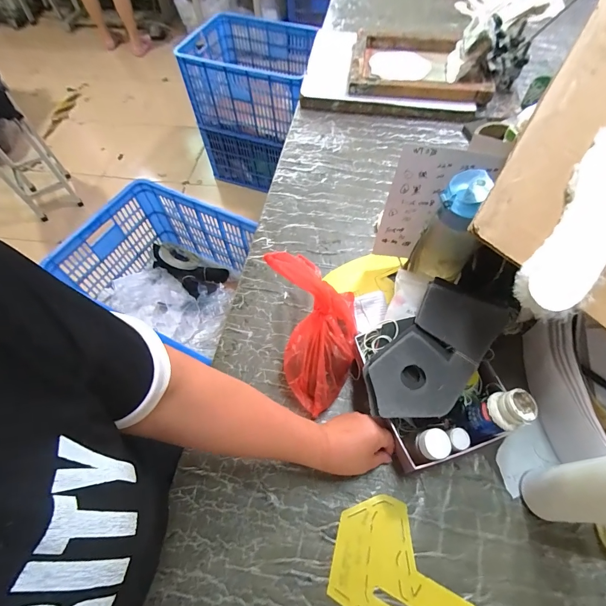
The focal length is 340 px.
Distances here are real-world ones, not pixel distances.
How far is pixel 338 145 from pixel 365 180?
0.135 m

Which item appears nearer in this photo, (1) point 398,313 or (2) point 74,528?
(2) point 74,528

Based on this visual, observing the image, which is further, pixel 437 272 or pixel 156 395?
pixel 437 272

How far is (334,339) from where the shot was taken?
1.636 ft

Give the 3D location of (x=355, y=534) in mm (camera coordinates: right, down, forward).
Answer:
(70, 305, 424)

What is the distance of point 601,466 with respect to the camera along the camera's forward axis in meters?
0.327

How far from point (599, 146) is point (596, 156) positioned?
1.7cm

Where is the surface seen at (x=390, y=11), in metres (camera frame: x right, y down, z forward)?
(0.288, -0.939, 1.164)

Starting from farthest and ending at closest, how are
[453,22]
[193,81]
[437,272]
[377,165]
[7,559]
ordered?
1. [193,81]
2. [453,22]
3. [377,165]
4. [437,272]
5. [7,559]

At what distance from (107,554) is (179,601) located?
0.871ft

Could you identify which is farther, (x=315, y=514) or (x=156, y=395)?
(x=315, y=514)

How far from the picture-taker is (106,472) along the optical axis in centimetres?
23.3

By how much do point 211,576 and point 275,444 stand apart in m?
0.199

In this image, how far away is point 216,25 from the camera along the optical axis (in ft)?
5.402

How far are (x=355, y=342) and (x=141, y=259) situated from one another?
94.0 centimetres

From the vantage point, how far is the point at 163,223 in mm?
1196

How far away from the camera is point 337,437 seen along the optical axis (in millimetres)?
414

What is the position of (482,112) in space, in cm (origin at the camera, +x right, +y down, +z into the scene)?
(44.6, -46.6, 86.0)

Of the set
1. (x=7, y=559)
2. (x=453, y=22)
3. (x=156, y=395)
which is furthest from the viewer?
(x=453, y=22)

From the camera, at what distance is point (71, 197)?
1805mm

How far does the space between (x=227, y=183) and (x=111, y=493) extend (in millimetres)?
1880

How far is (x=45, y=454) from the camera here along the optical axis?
0.662ft

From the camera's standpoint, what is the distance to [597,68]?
467 mm
